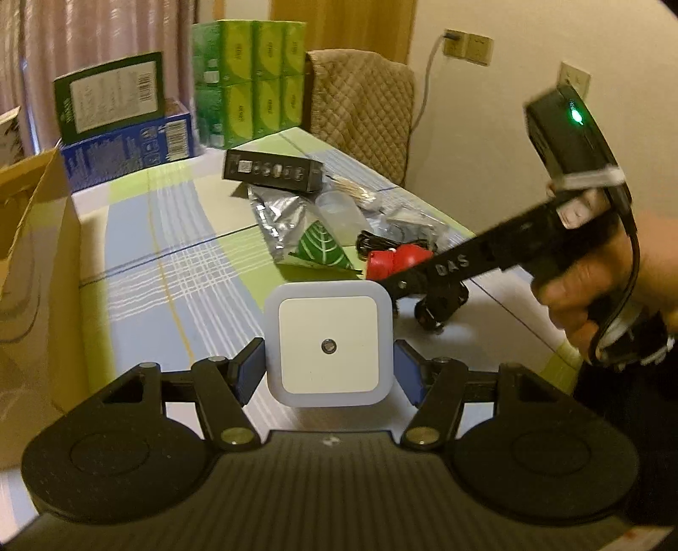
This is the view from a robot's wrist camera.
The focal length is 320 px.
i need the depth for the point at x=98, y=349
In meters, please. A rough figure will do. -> 0.23 m
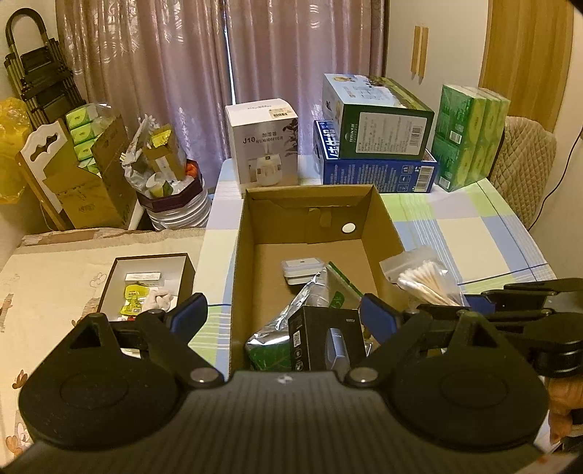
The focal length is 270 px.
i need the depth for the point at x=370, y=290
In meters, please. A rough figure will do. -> 0.43 m
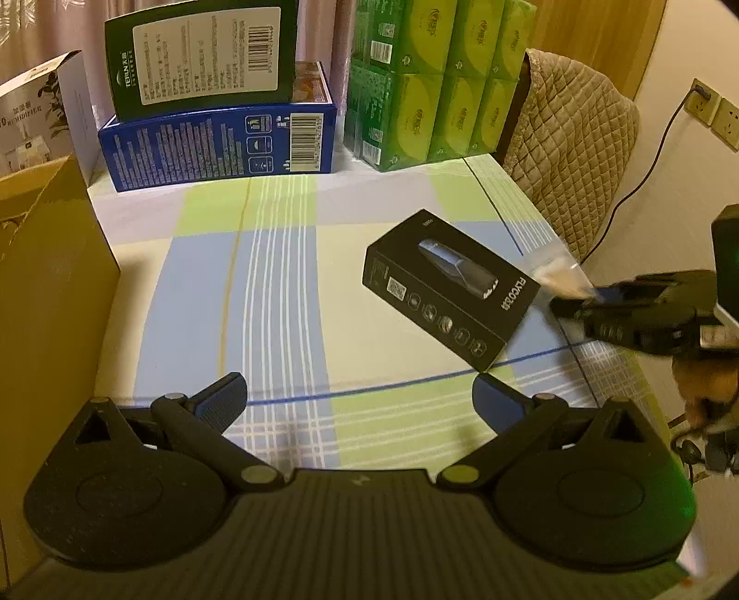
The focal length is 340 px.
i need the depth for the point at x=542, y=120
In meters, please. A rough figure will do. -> 0.52 m
